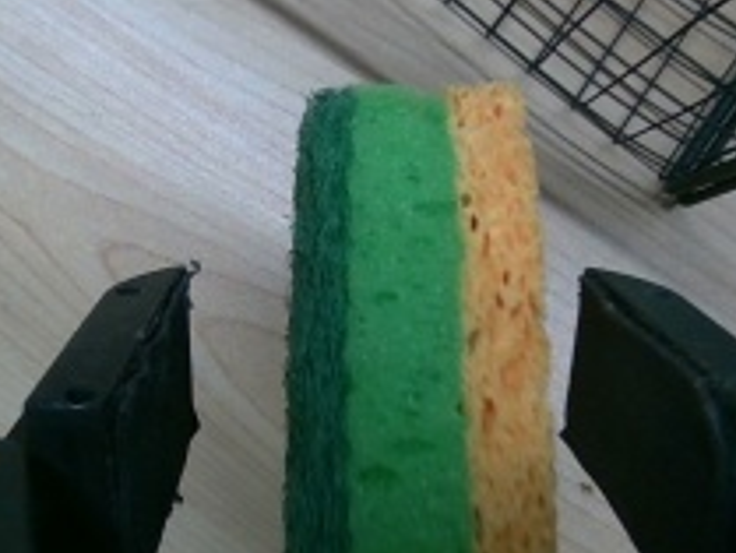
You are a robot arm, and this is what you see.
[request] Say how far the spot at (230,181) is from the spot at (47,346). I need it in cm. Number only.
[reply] 5.7
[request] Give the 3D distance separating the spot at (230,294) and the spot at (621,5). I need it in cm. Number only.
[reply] 11.8
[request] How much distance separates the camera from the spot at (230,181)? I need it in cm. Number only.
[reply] 17.8
